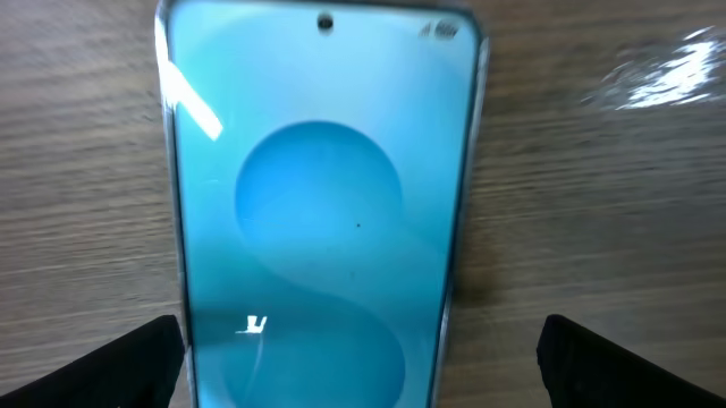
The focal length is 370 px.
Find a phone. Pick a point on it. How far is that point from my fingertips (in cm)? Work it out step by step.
Where the fingertips would meet: pixel (360, 334), depth ≈ 9.5 cm
Phone: pixel (321, 92), depth ≈ 8.5 cm
Ahead = object depth - fingertip depth = 8.5 - 9.5 = -1.0 cm
Right of the fingertips ≈ -0.9 cm
Down from the fingertips ≈ -6.0 cm
Distance = √(ahead² + right² + down²) = √((-1.0)² + (-0.9)² + (-6.0)²) = 6.1 cm
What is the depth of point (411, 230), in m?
0.096
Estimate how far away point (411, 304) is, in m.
0.102
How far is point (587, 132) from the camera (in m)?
0.097
